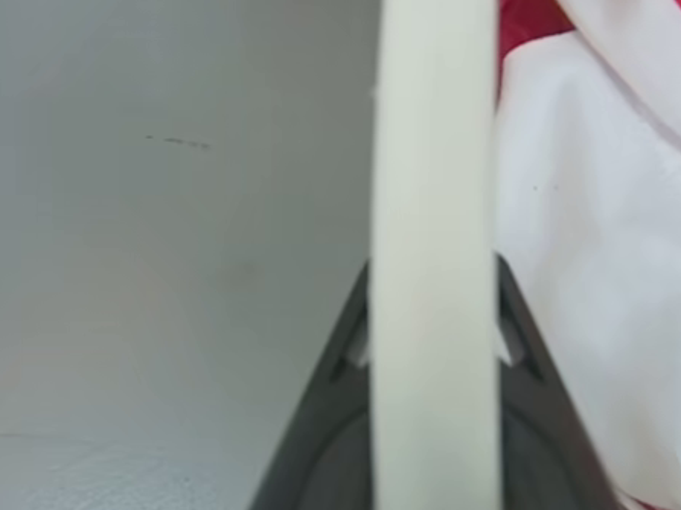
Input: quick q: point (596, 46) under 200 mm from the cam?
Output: yes
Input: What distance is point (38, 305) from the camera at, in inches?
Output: 8.9 in, roughly.
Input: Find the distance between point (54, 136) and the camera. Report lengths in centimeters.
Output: Maybe 22.3 cm.
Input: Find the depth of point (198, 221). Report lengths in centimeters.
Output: The depth is 22.5 cm.
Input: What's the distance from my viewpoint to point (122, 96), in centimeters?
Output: That's 22.3 cm.
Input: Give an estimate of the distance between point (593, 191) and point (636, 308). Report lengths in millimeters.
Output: ~24 mm
